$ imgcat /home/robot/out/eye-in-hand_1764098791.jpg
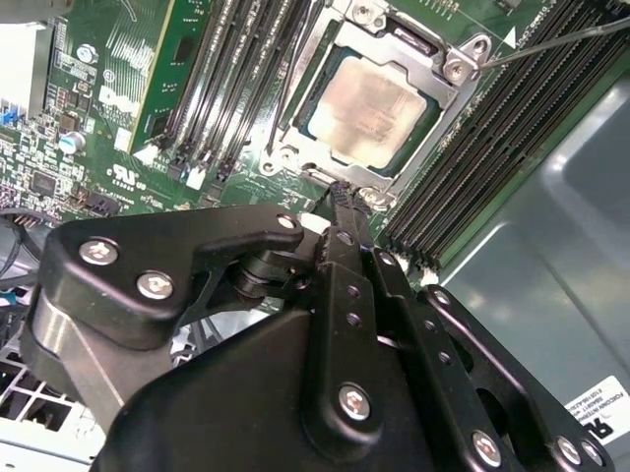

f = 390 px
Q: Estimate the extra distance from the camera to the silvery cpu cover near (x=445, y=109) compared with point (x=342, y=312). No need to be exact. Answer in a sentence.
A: The front-to-back separation from point (x=342, y=312) back to the silvery cpu cover near (x=445, y=109) is 9cm.
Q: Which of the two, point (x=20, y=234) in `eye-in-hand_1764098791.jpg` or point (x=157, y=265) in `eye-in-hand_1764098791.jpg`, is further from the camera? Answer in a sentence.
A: Of point (x=20, y=234) in `eye-in-hand_1764098791.jpg` and point (x=157, y=265) in `eye-in-hand_1764098791.jpg`, the more remote from the camera is point (x=20, y=234) in `eye-in-hand_1764098791.jpg`.
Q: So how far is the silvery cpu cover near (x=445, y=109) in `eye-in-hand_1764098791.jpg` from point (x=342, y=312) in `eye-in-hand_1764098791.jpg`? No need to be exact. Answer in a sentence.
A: From the silvery cpu cover near (x=445, y=109) in `eye-in-hand_1764098791.jpg` to point (x=342, y=312) in `eye-in-hand_1764098791.jpg` it is 13cm.
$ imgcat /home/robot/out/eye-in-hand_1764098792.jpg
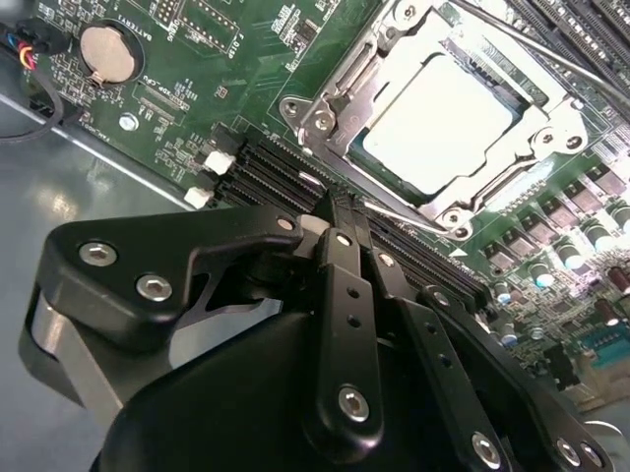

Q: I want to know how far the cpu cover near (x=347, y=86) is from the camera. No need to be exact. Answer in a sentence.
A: The estimated depth of the cpu cover near (x=347, y=86) from the camera is 14cm.
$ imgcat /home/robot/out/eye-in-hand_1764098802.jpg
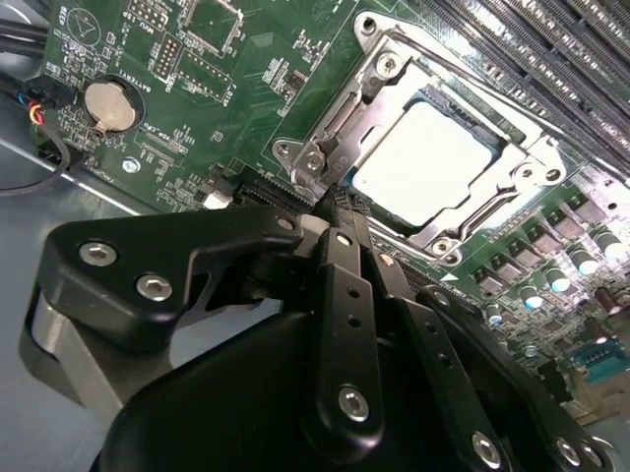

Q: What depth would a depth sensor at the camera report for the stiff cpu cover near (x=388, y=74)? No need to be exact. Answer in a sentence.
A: The distance from the camera to the stiff cpu cover near (x=388, y=74) is 13cm.
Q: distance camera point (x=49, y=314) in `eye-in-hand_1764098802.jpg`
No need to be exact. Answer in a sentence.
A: Looking through the camera, point (x=49, y=314) in `eye-in-hand_1764098802.jpg` is about 7cm away.
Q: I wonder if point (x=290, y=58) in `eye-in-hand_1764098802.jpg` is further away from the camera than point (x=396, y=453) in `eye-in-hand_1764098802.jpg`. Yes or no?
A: yes
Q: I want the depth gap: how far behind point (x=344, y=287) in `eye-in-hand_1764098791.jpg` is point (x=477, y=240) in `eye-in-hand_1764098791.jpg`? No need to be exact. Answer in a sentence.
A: Compared with point (x=344, y=287) in `eye-in-hand_1764098791.jpg`, point (x=477, y=240) in `eye-in-hand_1764098791.jpg` is farther from the lens by 12cm.
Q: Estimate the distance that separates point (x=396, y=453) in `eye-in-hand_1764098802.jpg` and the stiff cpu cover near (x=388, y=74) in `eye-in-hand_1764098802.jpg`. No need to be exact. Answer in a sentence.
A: The straight-line distance between point (x=396, y=453) in `eye-in-hand_1764098802.jpg` and the stiff cpu cover near (x=388, y=74) in `eye-in-hand_1764098802.jpg` is 12cm.
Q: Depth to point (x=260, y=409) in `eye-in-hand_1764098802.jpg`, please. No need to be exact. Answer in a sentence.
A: Point (x=260, y=409) in `eye-in-hand_1764098802.jpg` is at a depth of 6cm.
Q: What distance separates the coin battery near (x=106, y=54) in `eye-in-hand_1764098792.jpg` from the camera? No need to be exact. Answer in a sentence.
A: The coin battery near (x=106, y=54) in `eye-in-hand_1764098792.jpg` has a depth from the camera of 14cm.
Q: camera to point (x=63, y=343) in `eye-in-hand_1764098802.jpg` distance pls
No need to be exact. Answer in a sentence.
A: Point (x=63, y=343) in `eye-in-hand_1764098802.jpg` has a depth from the camera of 7cm.
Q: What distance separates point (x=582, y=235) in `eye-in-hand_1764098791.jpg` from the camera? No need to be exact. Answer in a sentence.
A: Point (x=582, y=235) in `eye-in-hand_1764098791.jpg` is at a depth of 16cm.
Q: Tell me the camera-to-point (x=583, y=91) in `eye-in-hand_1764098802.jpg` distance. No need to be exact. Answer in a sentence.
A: In camera coordinates, point (x=583, y=91) in `eye-in-hand_1764098802.jpg` has a depth of 13cm.
